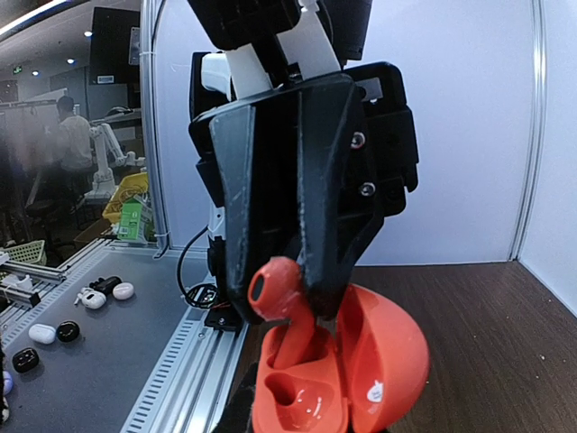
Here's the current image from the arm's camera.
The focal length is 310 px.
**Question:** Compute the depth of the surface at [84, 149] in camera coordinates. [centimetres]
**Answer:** approximately 275.7 cm

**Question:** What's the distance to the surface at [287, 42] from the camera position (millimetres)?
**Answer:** approximately 118 mm

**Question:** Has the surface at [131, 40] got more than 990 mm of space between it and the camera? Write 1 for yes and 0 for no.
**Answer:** 0

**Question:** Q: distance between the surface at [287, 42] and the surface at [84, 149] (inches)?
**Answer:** approximately 139.5 in

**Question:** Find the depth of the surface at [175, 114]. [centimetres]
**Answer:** approximately 68.7 cm

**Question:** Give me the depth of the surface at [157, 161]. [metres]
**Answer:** approximately 0.723 m

